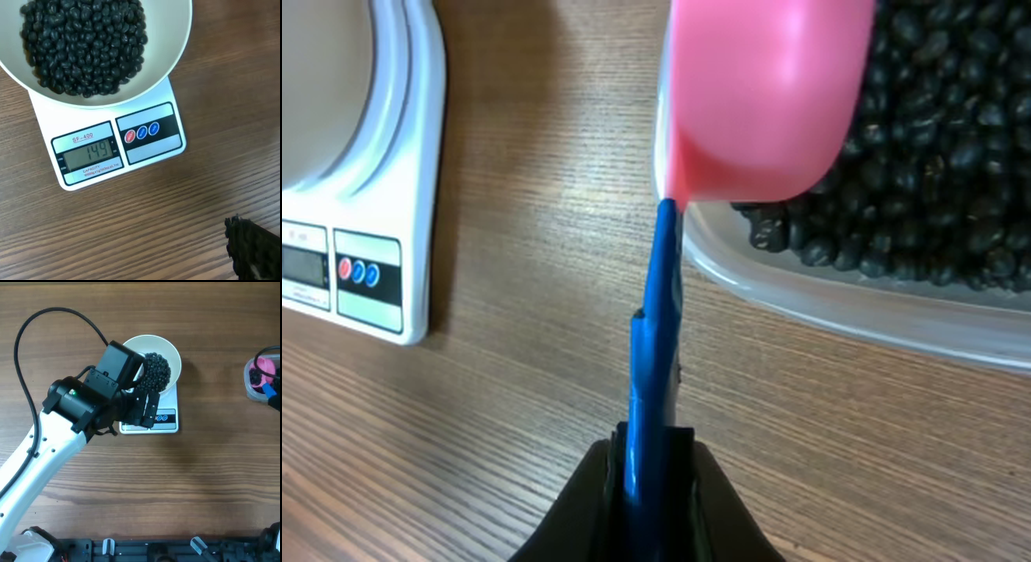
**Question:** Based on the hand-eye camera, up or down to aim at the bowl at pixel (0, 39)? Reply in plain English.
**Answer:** The answer is up.

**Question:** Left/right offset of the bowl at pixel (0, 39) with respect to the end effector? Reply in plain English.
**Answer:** 9.5 cm to the left, approximately.

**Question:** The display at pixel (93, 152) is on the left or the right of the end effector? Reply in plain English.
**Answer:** Left.

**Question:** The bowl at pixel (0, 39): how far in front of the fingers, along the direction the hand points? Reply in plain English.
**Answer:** That'd be 15.1 cm.

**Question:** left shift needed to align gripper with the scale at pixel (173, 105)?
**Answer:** No

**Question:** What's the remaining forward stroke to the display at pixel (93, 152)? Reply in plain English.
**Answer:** About 17.4 cm.

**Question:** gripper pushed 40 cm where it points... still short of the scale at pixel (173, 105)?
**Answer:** No

